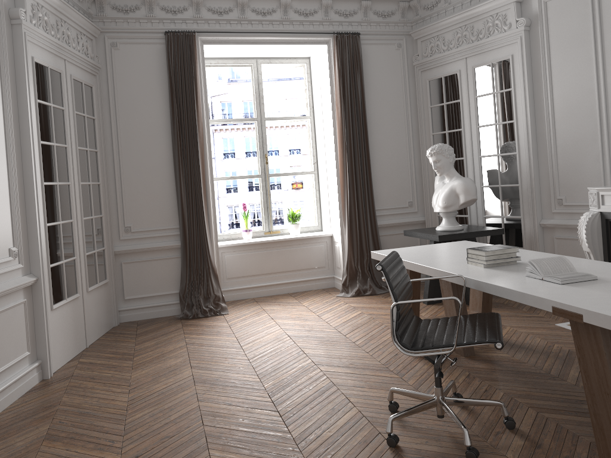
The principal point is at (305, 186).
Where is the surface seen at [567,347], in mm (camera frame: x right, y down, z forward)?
(1940, 1196, 3911)

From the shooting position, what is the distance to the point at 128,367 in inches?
164

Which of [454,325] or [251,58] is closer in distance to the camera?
[454,325]

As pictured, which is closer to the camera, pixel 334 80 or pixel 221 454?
pixel 221 454

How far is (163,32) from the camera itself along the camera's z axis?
585cm

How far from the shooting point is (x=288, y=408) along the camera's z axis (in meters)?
3.19

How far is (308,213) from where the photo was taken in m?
9.87

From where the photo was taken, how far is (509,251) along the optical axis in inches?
131

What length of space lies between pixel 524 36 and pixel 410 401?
3.83 m

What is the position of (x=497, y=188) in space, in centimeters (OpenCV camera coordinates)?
(208, 2, 569)

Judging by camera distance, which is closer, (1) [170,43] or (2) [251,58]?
(1) [170,43]

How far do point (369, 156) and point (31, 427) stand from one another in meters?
4.39

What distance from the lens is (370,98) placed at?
6.54 metres

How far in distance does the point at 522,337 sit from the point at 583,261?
121 centimetres

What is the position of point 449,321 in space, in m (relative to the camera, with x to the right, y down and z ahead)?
(0.81, 0.76, 2.96)

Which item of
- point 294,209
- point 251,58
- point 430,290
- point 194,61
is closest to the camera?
point 430,290

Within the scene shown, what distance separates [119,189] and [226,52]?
211cm

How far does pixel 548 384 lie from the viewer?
327 centimetres

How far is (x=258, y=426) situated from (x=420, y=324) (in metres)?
1.09

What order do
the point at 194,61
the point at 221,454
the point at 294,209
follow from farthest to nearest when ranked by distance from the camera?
the point at 294,209 > the point at 194,61 > the point at 221,454

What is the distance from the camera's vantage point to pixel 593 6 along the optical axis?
4.75 metres

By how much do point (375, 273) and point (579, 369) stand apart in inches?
119

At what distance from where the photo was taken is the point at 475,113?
5.86 metres
